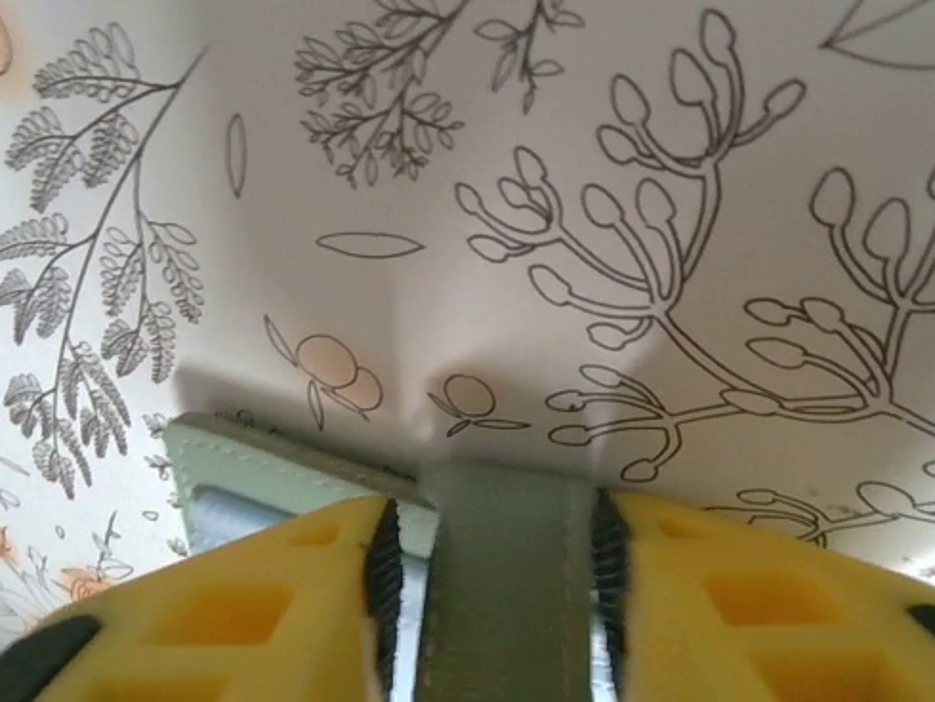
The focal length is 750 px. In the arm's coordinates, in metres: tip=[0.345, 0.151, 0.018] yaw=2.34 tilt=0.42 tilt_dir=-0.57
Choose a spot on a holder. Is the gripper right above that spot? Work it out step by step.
Holder: pixel (516, 588)
Spot straight below the gripper: (499, 527)
Offset right in the image ≈ 0.004 m
Offset up in the image ≈ -0.002 m
Image right, in the arm's axes = (cos(yaw), sin(yaw)) = (cos(2.34), sin(2.34)) = (-0.696, 0.718)
Image up, in the arm's axes = (-sin(yaw), cos(yaw)) = (-0.718, -0.696)
Move = offset right × image right + offset up × image up = 0.004 × (-0.696, 0.718) + (-0.002) × (-0.718, -0.696) = (-0.001, 0.004) m
Goal = tip + move = (0.345, 0.151) + (-0.001, 0.004) = (0.344, 0.155) m
Distance to move = √((-0.001)² + 0.004²) = 0.004 m
Lined up (within 0.02 m)? 0.004 < 0.02, so yes
